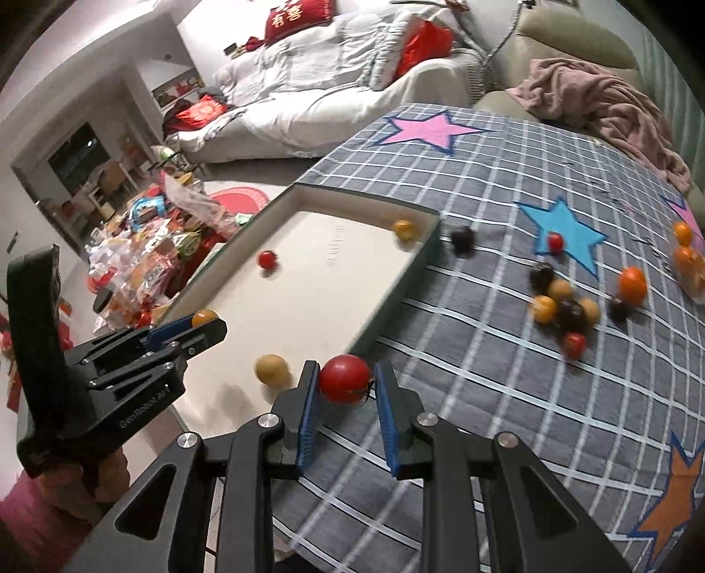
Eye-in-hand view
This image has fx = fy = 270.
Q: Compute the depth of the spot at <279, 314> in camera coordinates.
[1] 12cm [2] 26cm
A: 2
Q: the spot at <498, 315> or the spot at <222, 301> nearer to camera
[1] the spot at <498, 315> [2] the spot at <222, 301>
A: 1
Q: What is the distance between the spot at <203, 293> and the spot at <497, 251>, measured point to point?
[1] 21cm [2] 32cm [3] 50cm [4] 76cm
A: 2
